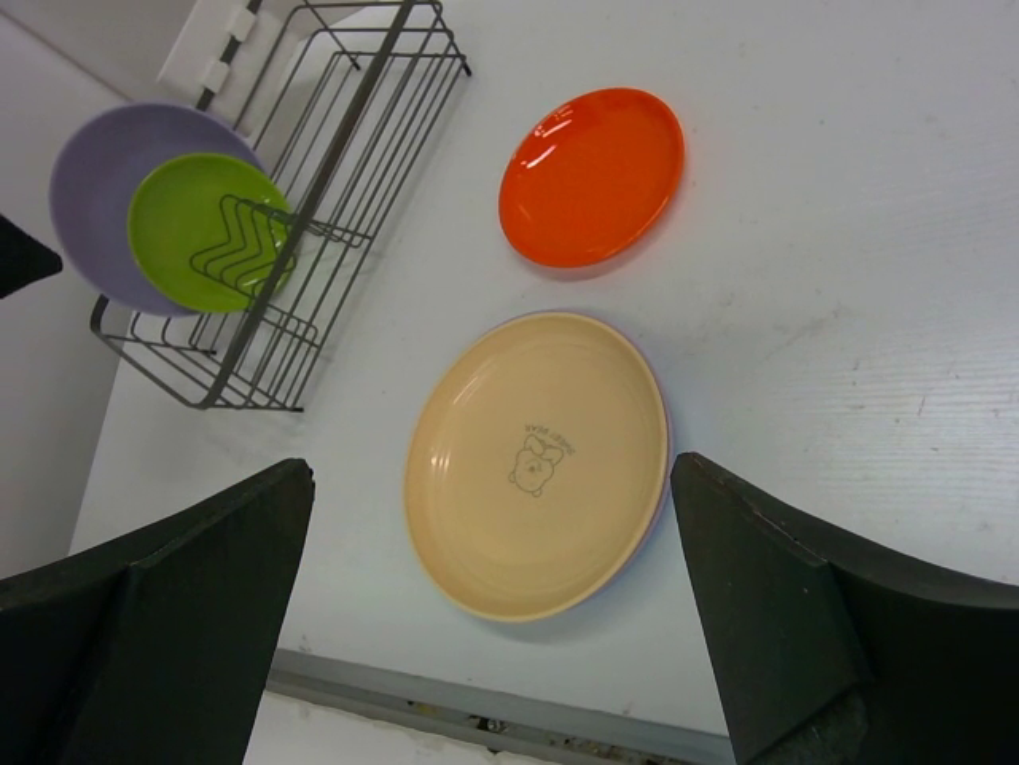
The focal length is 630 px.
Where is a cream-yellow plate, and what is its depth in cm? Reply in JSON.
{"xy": [538, 458], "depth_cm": 41.7}
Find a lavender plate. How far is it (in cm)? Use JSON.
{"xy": [107, 158], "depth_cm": 55.5}
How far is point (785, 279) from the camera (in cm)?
39.0
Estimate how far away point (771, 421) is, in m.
0.37
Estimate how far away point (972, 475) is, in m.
0.31
